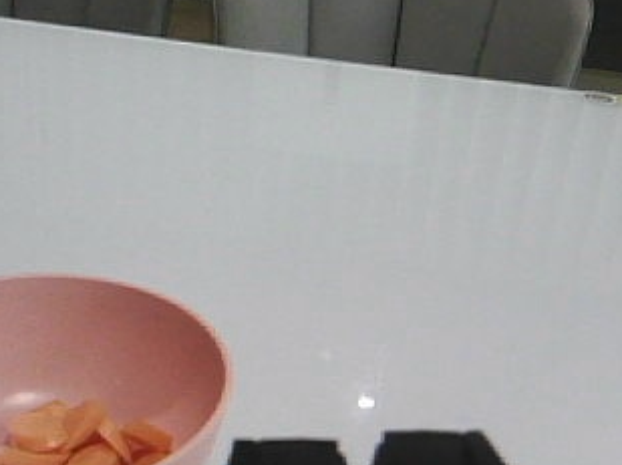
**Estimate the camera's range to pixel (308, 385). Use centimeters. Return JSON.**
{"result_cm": 44.6}

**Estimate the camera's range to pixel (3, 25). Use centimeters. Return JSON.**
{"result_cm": 89.6}

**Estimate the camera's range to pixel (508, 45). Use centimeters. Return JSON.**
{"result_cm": 126.1}

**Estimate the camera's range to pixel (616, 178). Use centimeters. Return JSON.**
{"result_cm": 71.8}

